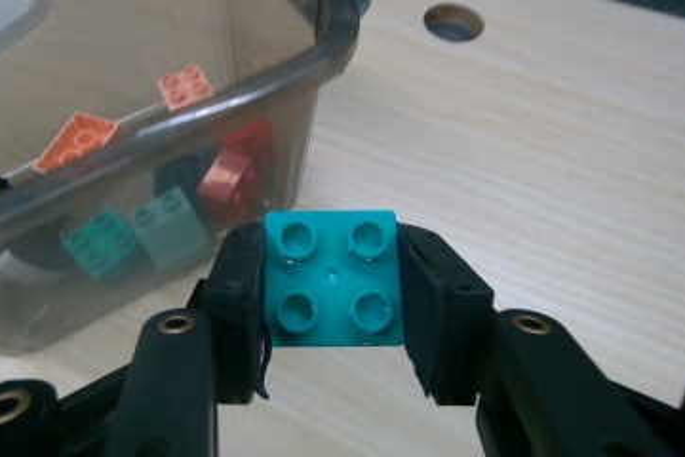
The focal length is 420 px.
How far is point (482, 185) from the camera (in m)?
0.267
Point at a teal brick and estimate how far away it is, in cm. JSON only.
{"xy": [332, 290], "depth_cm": 9.4}
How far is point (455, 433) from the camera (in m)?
0.202
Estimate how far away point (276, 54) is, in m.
0.215
